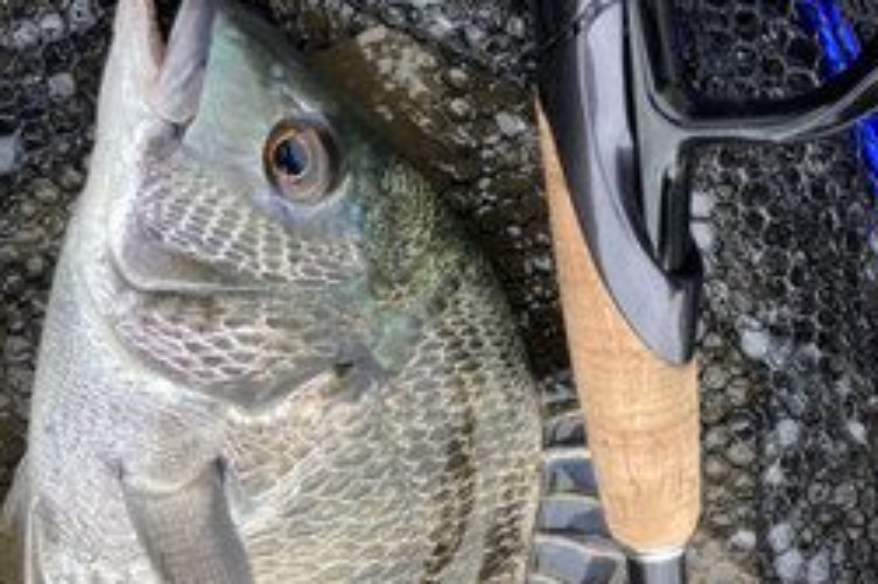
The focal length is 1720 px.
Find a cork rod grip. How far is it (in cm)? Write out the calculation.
Pixel: (624, 393)
Endpoints: (540, 113), (676, 543)
Size in pixels = sqrt((676 - 540)^2 + (543 - 113)^2) = 451 px
True size: about 7.4 cm
Depth = focal length * true size / size in pixels = 1720 * 7.4 / 451 = 28.2 cm
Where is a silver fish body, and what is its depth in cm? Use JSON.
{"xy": [267, 480], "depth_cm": 30.8}
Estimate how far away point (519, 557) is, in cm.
34.2
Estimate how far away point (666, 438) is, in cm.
28.4
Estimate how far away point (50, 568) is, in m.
0.317
